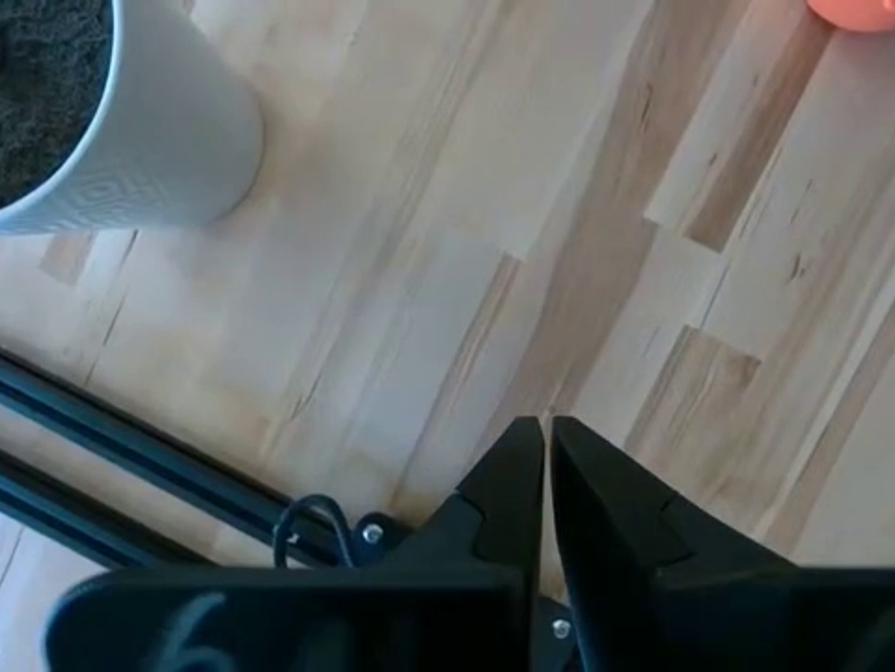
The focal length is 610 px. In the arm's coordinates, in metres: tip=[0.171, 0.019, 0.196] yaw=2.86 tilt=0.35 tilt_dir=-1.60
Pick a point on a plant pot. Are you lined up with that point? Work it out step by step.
Plant pot: at (60, 112)
Spot straight below the gripper: (551, 373)
Offset right in the picture ≈ -0.174 m
Offset up in the picture ≈ 0.100 m
Picture right, in the arm's axes = (cos(yaw), sin(yaw)) = (cos(2.86), sin(2.86)) = (-0.961, 0.278)
Picture up, in the arm's axes = (-sin(yaw), cos(yaw)) = (-0.278, -0.961)
Move = offset right * picture right + offset up * picture up = -0.174 * (-0.961, 0.278) + 0.100 * (-0.278, -0.961) = (0.139, -0.144) m
Goal = tip + move = (0.171, 0.019) + (0.139, -0.144) = (0.310, -0.125) m
Length of the move = sqrt(0.139^2 + (-0.144)^2) = 0.200 m
Lined up (within 0.02 m)? 0.200 >= 0.02, so no
